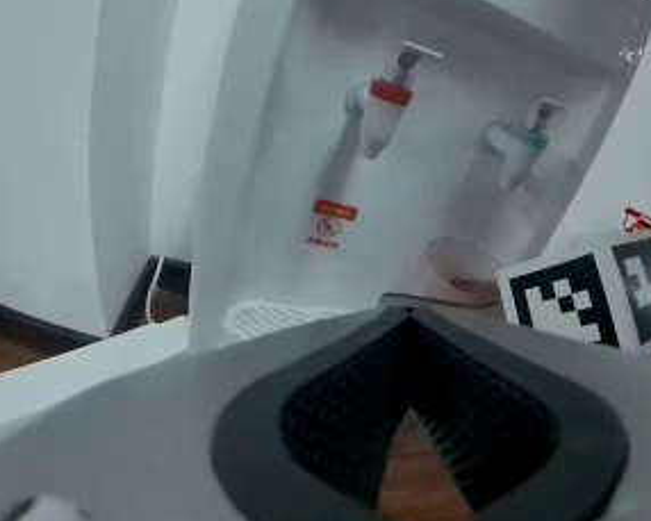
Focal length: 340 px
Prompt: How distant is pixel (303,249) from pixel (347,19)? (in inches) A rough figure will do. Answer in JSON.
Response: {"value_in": 7}

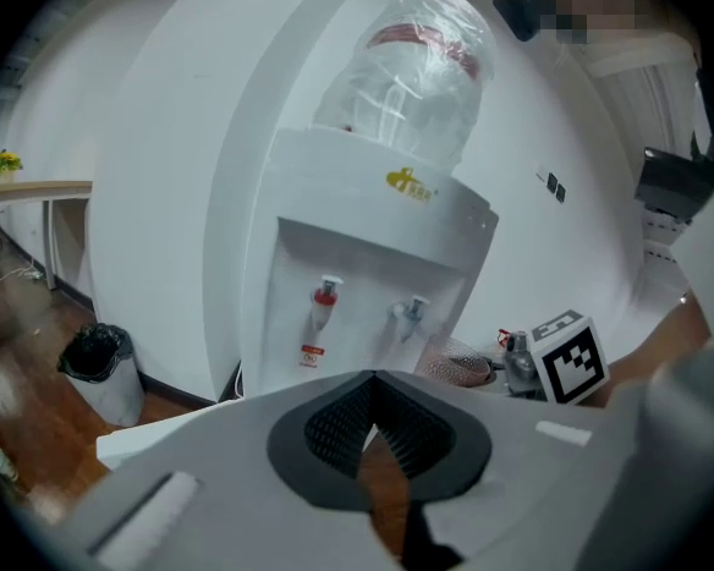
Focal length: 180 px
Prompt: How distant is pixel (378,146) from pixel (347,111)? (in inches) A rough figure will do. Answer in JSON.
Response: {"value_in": 5}

